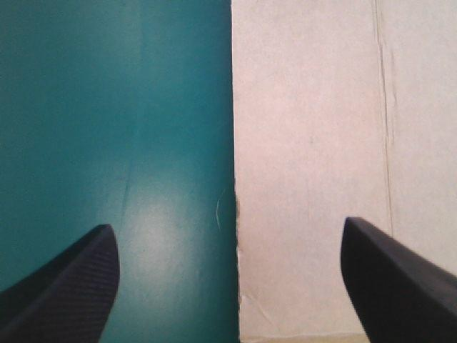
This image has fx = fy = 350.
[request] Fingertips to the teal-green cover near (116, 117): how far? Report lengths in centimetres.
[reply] 17.7
